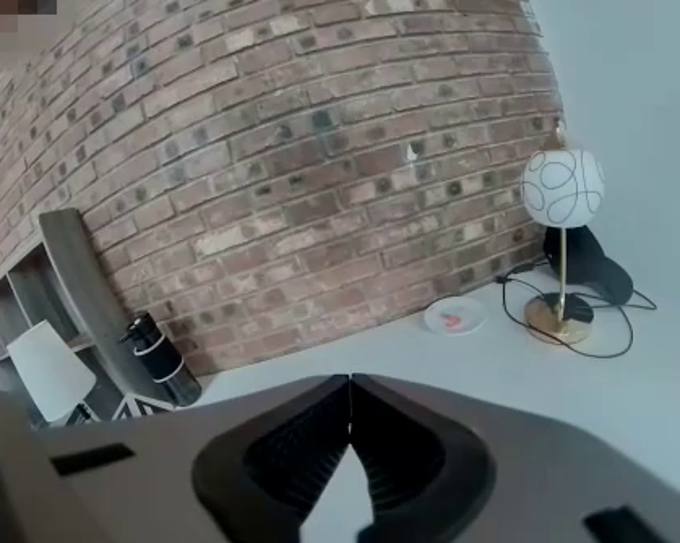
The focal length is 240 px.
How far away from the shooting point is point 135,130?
0.422 m

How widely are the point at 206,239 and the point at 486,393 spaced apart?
645 millimetres

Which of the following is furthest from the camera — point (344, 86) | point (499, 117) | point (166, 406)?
point (166, 406)

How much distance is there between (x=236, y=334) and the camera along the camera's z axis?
618mm

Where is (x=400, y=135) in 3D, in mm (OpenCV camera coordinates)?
(131, -300, 486)

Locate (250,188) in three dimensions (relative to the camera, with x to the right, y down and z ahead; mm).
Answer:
(-195, -177, 500)

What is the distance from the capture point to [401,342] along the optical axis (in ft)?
1.834

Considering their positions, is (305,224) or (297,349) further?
(297,349)

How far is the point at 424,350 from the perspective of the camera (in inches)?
20.11

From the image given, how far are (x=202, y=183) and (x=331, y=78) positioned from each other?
0.362 m

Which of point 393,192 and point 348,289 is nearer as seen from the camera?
point 393,192

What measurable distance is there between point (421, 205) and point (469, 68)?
1.207ft

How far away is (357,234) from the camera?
21.90 inches

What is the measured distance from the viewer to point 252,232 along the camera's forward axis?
0.533 metres

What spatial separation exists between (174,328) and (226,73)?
63.8 cm

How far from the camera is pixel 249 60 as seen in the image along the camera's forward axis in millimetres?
402

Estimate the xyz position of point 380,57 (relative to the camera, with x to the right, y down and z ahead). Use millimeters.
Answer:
(85, -465, 420)

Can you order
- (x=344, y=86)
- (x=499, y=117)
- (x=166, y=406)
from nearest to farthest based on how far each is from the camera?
(x=344, y=86) < (x=499, y=117) < (x=166, y=406)

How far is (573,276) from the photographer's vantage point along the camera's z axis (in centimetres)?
46.7

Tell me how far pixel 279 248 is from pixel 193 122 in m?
0.343

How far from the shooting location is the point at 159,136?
1.433 feet

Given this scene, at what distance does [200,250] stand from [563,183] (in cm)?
69.4

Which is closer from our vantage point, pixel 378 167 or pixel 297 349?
pixel 378 167
